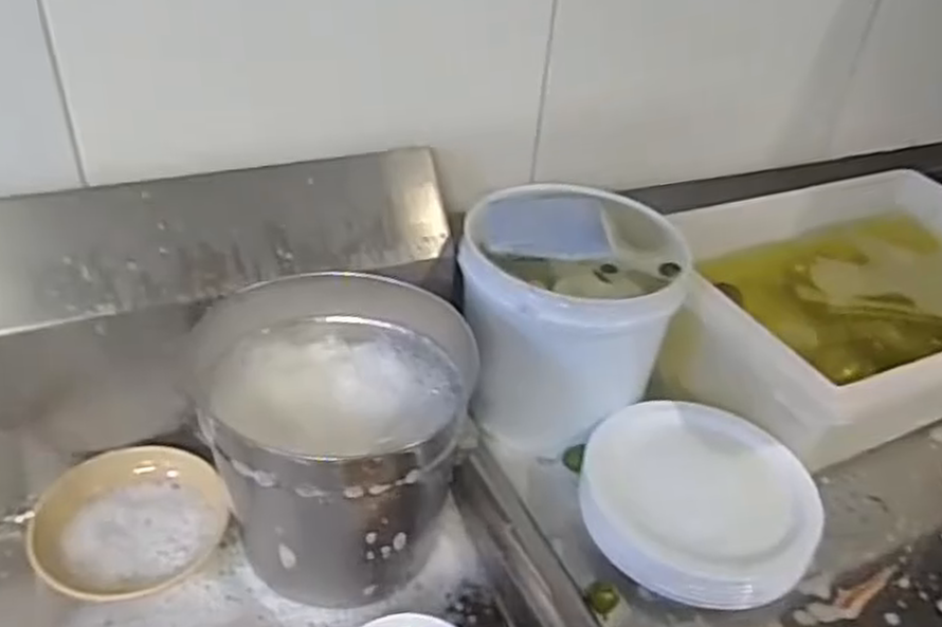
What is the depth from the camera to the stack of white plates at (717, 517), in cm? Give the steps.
Edges: (578, 505), (822, 505)
Actual size across the line of sight ~ 20.1 cm
Size in the image = 822 - 578 = 244 px
Focal length ~ 820 px
Depth = focal length * actual size / size in the image = 820 * 20.1 / 244 = 67.5 cm
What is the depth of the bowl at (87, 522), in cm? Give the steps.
Edges: (27, 523), (228, 523)
Actual size across the line of sight ~ 16.0 cm
Size in the image = 228 - 27 = 201 px
Depth = focal length * actual size / size in the image = 820 * 16.0 / 201 = 65.3 cm
